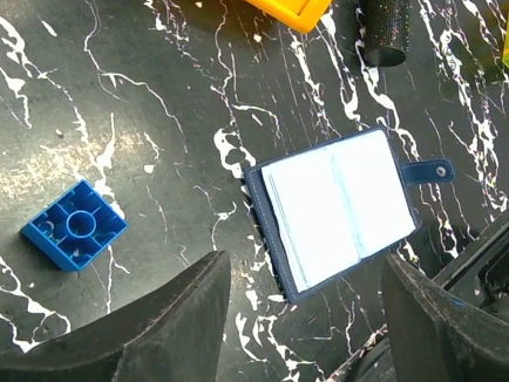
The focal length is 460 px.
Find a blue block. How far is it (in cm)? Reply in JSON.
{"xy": [77, 225], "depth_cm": 22.5}
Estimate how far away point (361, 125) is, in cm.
40.7
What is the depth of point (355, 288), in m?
0.379
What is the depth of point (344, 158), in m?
0.376
